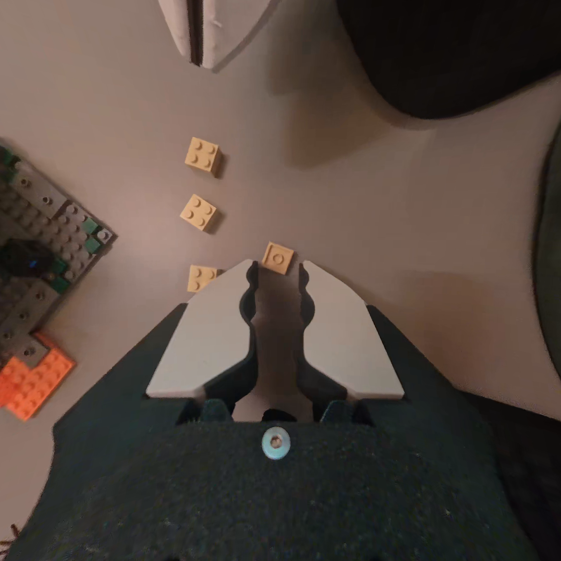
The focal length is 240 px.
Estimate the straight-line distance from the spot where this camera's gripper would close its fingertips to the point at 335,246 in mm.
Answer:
38

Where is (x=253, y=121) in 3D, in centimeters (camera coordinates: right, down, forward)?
(-1.7, -9.8, 14.6)

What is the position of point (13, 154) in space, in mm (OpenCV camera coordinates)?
(-162, -77, 143)

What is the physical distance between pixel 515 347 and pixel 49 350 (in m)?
0.29

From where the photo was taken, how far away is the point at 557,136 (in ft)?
0.46

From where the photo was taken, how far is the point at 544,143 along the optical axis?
5.65 inches

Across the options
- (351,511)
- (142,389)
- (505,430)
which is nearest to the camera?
(351,511)

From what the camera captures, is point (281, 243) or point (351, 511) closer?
point (351, 511)

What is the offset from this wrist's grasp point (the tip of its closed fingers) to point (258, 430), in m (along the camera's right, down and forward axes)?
(-0.003, 0.042, -0.093)

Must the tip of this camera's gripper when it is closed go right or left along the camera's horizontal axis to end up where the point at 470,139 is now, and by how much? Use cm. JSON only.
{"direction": "right", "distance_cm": 11.8}

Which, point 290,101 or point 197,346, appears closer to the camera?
point 197,346

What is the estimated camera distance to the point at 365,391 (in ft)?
0.21

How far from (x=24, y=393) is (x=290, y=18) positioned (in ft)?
0.94

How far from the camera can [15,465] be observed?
0.15 meters

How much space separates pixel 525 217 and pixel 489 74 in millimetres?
84

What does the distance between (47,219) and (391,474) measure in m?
0.20

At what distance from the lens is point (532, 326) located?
148 mm

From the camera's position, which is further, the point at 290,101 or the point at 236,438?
the point at 290,101

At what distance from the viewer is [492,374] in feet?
0.49

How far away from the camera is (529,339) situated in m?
0.15

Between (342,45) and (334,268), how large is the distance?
136mm

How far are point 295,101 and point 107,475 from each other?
0.601ft

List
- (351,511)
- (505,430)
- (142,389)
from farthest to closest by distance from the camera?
(505,430) > (142,389) > (351,511)

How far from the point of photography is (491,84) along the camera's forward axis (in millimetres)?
129

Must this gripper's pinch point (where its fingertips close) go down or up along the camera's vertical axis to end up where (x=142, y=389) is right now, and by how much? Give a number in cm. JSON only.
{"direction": "down", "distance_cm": 3.8}

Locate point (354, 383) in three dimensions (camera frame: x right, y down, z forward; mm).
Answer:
(21, 28, 65)

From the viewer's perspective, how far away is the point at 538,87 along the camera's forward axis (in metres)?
0.14
